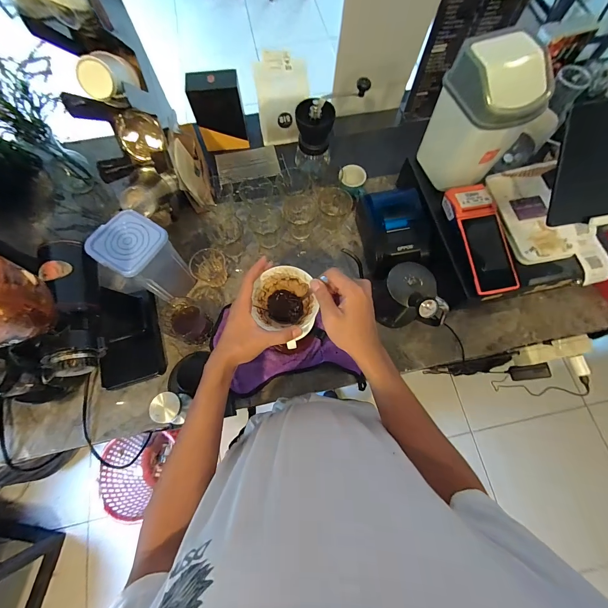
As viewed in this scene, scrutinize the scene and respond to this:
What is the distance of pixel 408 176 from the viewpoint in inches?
25.99

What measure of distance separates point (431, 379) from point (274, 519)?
1443 mm

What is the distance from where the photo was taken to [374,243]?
62.4 centimetres

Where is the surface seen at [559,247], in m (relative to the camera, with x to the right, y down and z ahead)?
(0.479, -0.105, 0.543)

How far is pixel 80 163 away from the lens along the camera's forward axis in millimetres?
712

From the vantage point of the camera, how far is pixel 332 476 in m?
0.26

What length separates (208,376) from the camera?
40.8 cm

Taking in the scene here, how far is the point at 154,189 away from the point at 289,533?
25.24 inches

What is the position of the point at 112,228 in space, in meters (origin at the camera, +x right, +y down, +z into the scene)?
(-0.327, -0.130, 0.494)

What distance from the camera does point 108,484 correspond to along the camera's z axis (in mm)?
1084

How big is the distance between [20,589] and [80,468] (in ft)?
1.41

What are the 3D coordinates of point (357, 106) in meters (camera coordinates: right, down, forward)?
(0.146, -0.539, 0.790)

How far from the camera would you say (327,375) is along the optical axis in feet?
1.94

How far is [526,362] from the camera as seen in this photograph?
0.64 metres

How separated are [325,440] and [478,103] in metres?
0.55

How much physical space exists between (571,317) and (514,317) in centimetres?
13.1

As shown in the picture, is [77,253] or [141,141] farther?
[141,141]

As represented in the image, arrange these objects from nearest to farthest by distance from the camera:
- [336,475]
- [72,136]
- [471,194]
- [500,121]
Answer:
[336,475]
[500,121]
[471,194]
[72,136]

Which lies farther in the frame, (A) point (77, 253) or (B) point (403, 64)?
(B) point (403, 64)

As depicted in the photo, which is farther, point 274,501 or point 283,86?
point 283,86

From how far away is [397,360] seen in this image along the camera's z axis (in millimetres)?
613

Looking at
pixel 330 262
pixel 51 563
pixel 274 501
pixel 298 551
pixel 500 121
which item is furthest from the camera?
pixel 51 563

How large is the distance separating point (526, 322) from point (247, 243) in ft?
2.15
